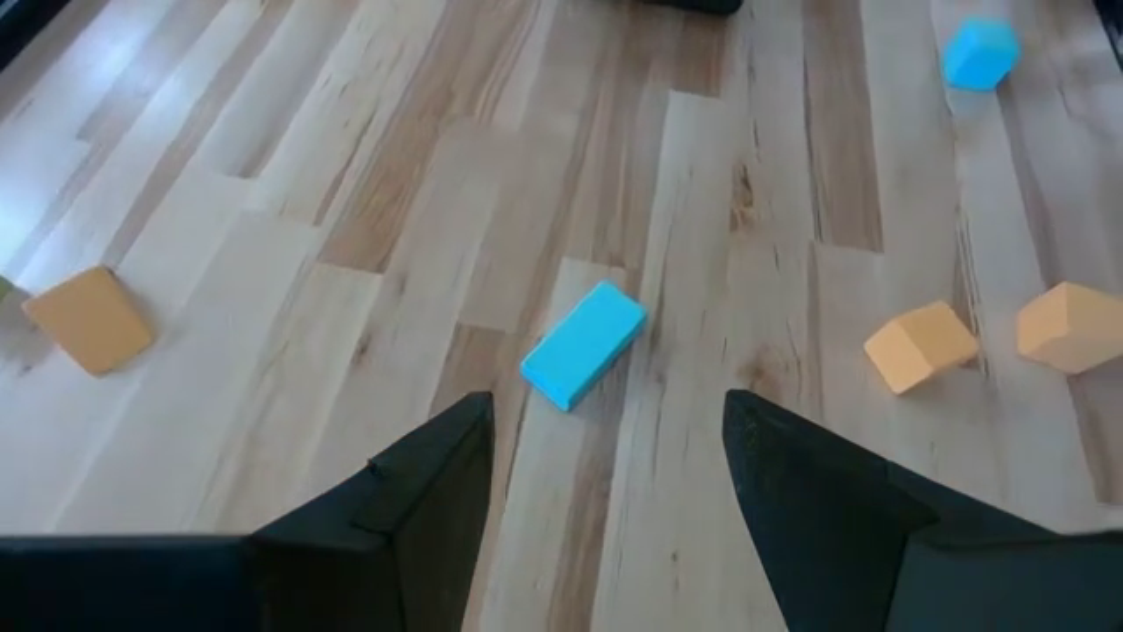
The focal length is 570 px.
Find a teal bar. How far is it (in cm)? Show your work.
Pixel: (583, 344)
Endpoints: (539, 392), (626, 296)
Apparent size = √((626 - 539)² + (392 - 296)²) = 130 px
True size ≈ 6.3 cm
Distance from the camera = focal length × true size / apparent size = 570 × 6.3 / 130 = 27.6 cm
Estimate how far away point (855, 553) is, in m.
0.067
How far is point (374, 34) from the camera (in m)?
0.377
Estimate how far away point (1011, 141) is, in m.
0.364
